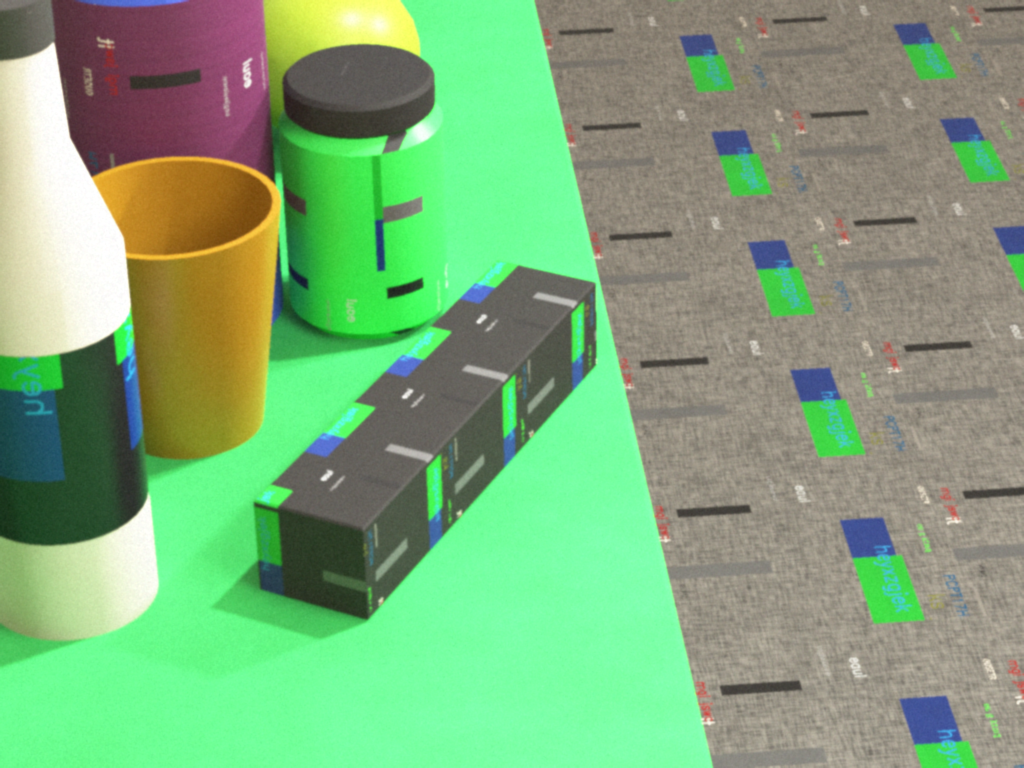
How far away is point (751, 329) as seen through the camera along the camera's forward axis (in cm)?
282.3

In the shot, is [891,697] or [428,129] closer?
[428,129]

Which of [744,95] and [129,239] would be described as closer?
[129,239]

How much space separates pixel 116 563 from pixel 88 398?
69 mm

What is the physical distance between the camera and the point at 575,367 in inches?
44.20

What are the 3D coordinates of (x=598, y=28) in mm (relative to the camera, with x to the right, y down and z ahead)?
(104, -429, 3441)

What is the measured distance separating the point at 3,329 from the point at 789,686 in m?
1.480

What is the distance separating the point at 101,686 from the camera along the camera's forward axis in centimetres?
97.0

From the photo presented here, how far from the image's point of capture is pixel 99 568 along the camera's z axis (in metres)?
0.982

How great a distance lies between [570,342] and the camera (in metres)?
1.112

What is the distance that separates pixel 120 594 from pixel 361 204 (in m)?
0.211

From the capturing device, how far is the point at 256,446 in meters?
1.097

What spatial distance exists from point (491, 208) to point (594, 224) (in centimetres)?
176.0

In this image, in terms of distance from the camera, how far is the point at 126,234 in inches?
43.38

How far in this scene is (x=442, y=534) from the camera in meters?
1.041

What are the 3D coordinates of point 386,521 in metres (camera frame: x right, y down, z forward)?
(-0.044, 0.048, 0.994)

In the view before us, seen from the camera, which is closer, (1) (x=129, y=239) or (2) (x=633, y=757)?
(2) (x=633, y=757)
